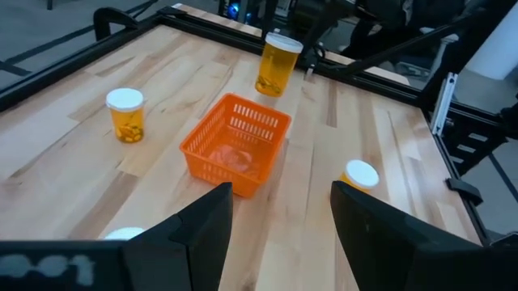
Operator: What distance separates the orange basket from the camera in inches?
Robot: approx. 17 in
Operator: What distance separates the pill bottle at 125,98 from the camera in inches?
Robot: approx. 14 in
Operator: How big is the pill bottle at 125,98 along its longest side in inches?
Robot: approx. 3 in
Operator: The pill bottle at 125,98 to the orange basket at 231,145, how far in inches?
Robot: approx. 6 in
